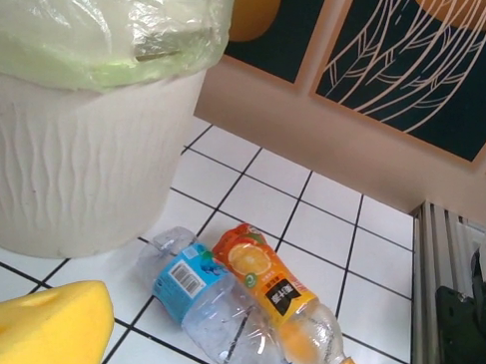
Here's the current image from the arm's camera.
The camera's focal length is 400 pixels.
- To help a person at the camera spot the blue label at (194,270), should I tell them it's right or left of the orange bottle at (306,325)?
= left
- Sweeping across the image from its left edge, which of the orange bottle at (306,325) or the blue label at (194,270) would the gripper draw level with first?
= the blue label
- Scanning this photo from bottom to top, which of the blue label at (194,270) or the orange bottle at (306,325) do you reach last?
= the blue label
- Using screen coordinates where y increases downward, is the dy needed to move a cursor from the blue label at (194,270) to the orange bottle at (306,325) positive or negative?
= positive
